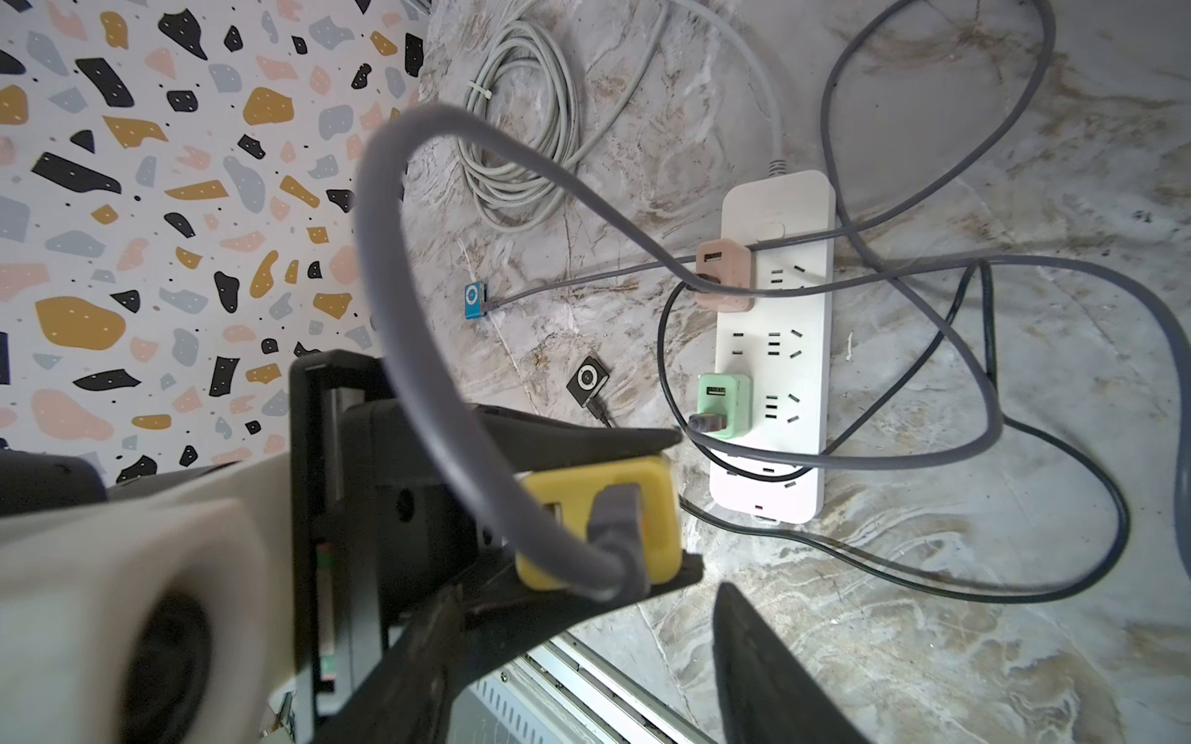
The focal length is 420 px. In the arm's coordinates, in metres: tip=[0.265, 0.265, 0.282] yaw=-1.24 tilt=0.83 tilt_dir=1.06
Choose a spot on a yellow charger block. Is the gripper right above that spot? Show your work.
Yellow charger block: at (662, 516)
Spot straight below the gripper: (591, 605)
Gap right in the image ≈ 0.014 m
Gap up in the image ≈ 0.019 m
Image right, in the arm's axes = (cos(yaw), sin(yaw)) = (cos(-1.24), sin(-1.24)) = (0.325, -0.946)
Image up, in the arm's axes = (-sin(yaw), cos(yaw)) = (0.946, 0.325)
Move = gap right · image right + gap up · image up = 0.014 · (0.325, -0.946) + 0.019 · (0.946, 0.325) = (0.023, -0.007) m
New position = tip + move = (0.265, 0.265) + (0.023, -0.007) = (0.288, 0.258) m
Length of the move = √(0.023² + (-0.007)²) = 0.024 m
Lined up (within 0.02 m)? 0.024 ≥ 0.02, so no
